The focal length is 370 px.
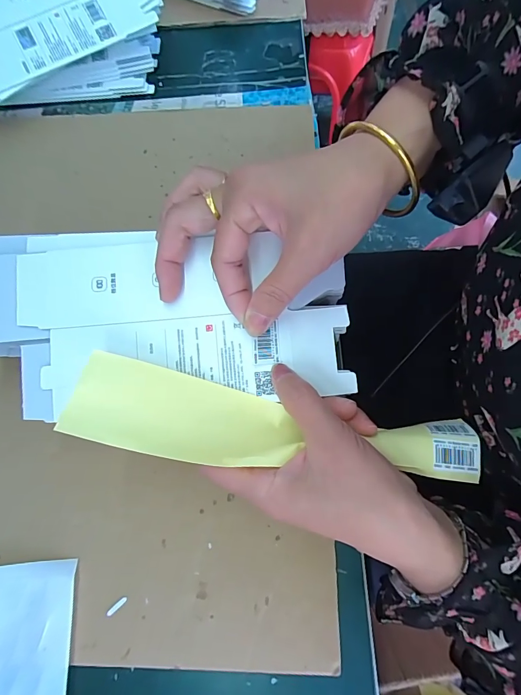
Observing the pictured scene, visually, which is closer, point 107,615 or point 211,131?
point 107,615

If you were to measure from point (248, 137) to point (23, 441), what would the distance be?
0.367m

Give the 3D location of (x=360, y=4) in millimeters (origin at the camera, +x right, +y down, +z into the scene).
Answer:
(275, -939, 1015)

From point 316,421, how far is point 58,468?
20.8 cm

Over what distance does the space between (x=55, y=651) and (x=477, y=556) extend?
0.265 meters

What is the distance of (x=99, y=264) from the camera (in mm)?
261

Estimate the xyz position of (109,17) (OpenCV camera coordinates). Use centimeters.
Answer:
(-16.4, -35.9, 40.3)

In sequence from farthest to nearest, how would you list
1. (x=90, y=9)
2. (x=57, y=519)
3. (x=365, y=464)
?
(x=90, y=9), (x=57, y=519), (x=365, y=464)

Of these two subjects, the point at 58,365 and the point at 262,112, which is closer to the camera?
the point at 58,365

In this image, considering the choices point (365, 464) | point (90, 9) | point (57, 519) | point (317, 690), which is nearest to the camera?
point (365, 464)

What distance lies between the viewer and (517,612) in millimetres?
185

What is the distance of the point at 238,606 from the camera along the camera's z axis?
0.250 m

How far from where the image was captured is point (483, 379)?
223 mm

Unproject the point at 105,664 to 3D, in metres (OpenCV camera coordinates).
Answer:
(-0.102, 0.207, 0.243)

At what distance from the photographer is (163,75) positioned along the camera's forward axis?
0.448 m

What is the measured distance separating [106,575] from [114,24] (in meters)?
0.531

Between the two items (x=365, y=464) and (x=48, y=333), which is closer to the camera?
(x=365, y=464)

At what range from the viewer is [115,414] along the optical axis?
0.726 feet

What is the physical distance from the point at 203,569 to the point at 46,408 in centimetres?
15.6

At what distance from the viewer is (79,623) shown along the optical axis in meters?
0.250

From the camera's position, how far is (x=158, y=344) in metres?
0.255

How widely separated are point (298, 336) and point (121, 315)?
4.84 inches

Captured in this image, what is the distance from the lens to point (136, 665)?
0.792ft
